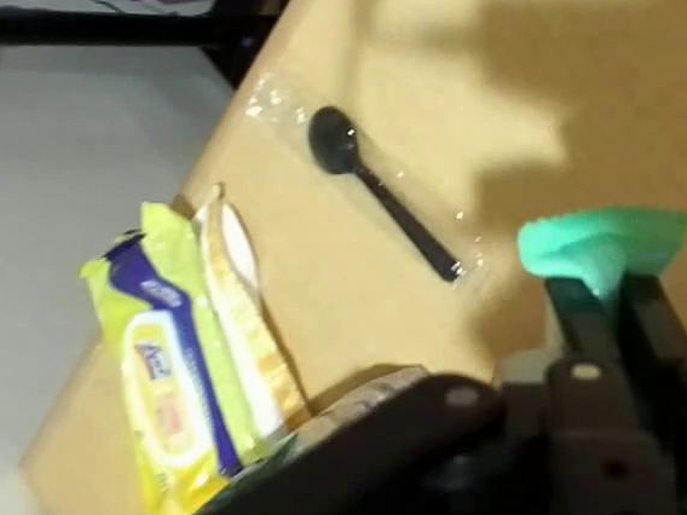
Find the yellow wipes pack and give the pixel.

<165, 383>

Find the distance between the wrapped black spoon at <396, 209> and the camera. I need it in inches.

The range from the camera to the wrapped black spoon at <396, 209> is 21.2in.

